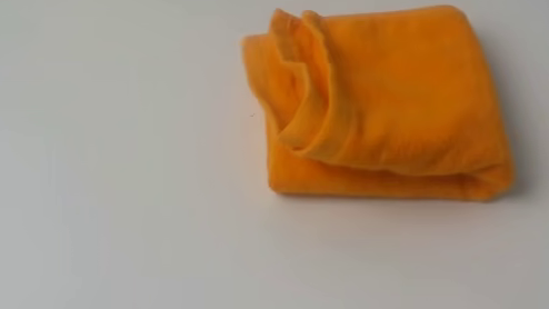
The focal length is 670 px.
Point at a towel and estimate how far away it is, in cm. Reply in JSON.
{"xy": [378, 101], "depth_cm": 47.8}
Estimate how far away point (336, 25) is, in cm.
53.4
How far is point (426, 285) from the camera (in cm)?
47.7
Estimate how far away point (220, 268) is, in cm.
48.1
